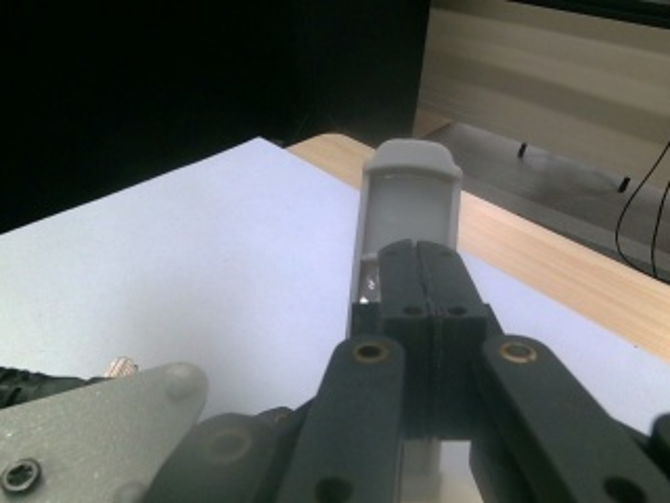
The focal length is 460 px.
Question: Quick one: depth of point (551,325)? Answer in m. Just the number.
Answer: 0.276

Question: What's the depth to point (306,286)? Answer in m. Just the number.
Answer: 0.316

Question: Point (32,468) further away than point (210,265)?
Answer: No

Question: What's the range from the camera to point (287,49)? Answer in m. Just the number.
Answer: 0.862

